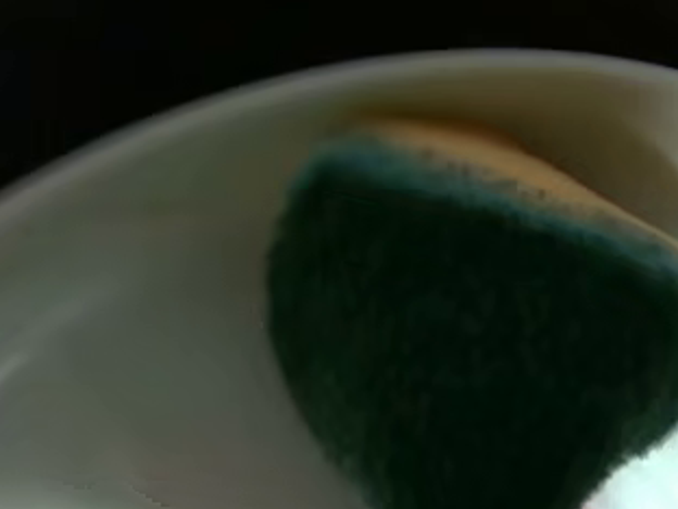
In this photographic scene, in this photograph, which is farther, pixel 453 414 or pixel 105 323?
pixel 105 323

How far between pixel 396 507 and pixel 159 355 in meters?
0.040

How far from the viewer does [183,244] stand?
0.303 ft

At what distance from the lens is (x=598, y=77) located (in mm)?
89

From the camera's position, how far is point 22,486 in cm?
10.4

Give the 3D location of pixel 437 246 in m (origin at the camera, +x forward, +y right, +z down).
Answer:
(0.075, 0.011, -0.001)

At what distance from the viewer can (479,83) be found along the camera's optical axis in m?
0.089

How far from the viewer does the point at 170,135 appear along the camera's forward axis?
8.6cm

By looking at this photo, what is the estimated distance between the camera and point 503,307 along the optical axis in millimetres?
74

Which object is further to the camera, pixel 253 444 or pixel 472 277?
pixel 253 444

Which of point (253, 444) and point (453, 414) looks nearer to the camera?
point (453, 414)

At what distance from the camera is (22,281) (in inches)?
3.59

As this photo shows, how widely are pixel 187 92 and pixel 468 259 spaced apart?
0.037m

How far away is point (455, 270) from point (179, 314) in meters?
0.040

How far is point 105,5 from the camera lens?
0.266ft

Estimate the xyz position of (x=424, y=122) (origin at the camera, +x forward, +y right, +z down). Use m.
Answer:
(0.090, 0.011, -0.016)

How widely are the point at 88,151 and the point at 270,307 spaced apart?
2.8 centimetres

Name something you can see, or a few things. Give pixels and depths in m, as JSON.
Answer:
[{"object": "plate", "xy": [79, 390], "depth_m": 0.100}]
